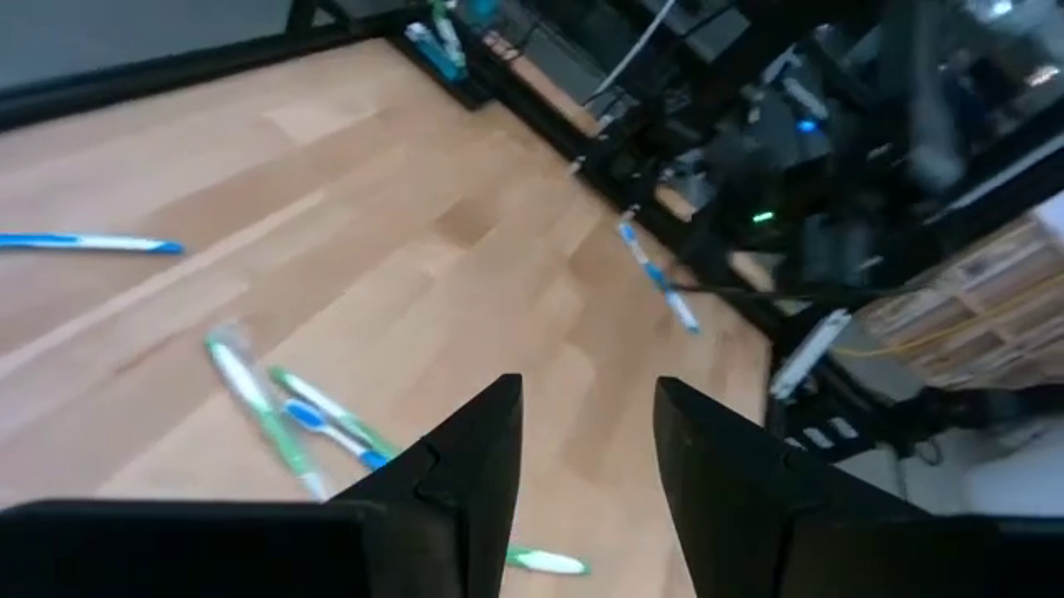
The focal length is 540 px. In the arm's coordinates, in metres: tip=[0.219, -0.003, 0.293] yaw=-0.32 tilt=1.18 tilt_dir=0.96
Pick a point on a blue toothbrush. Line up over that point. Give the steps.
Blue toothbrush: at (27, 241)
Where the gripper would land: below the picture
Error right in the picture ≈ -0.205 m
Error up in the picture ≈ 0.200 m
Picture right, in the arm's axes = (cos(yaw), sin(yaw)) = (cos(-0.32), sin(-0.32)) = (0.949, -0.315)
Picture up, in the arm's axes = (-sin(yaw), cos(yaw)) = (0.315, 0.949)
Move = error right · picture right + error up · picture up = -0.205 · (0.949, -0.315) + 0.200 · (0.315, 0.949) = (-0.132, 0.254) m
New position = tip + move = (0.219, -0.003) + (-0.132, 0.254) = (0.087, 0.251) m
Distance to move = √((-0.132)² + 0.254²) = 0.286 m
Lined up already (within 0.02 m)? 0.286 ≥ 0.02, so no
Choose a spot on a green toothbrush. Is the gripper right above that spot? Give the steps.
Green toothbrush: at (534, 558)
Where the gripper would land: below the picture
Error right in the picture ≈ 0.185 m
Error up in the picture ≈ 0.074 m
Picture right, in the arm's axes = (cos(yaw), sin(yaw)) = (cos(-0.32), sin(-0.32)) = (0.949, -0.315)
Picture up, in the arm's axes = (-sin(yaw), cos(yaw)) = (0.315, 0.949)
Move = error right · picture right + error up · picture up = 0.185 · (0.949, -0.315) + 0.074 · (0.315, 0.949) = (0.199, 0.012) m
New position = tip + move = (0.219, -0.003) + (0.199, 0.012) = (0.418, 0.009) m
Distance to move = √(0.199² + 0.012²) = 0.199 m
Lined up (within 0.02 m)? 0.199 ≥ 0.02, so no
